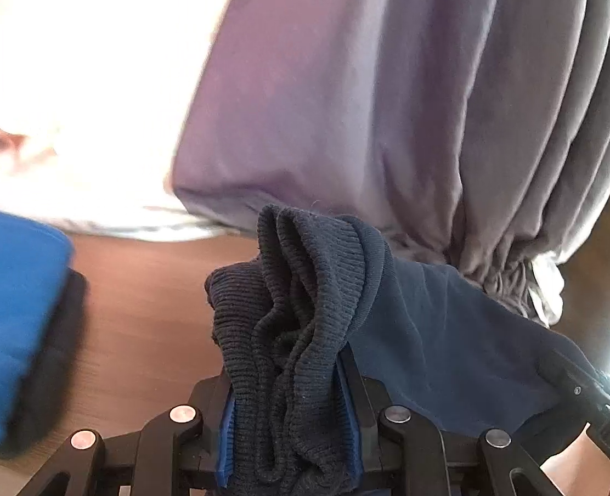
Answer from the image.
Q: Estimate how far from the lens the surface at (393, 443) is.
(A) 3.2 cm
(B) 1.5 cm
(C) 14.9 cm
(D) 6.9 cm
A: (D) 6.9 cm
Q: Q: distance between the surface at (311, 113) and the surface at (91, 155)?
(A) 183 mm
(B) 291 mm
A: (B) 291 mm
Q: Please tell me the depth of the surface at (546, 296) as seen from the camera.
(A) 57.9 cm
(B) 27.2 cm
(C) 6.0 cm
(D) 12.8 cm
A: (A) 57.9 cm
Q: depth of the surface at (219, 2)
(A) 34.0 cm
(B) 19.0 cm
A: (A) 34.0 cm
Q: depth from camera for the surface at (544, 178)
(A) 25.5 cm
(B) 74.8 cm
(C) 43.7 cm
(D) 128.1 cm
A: (C) 43.7 cm
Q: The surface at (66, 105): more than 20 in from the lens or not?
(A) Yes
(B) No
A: (B) No
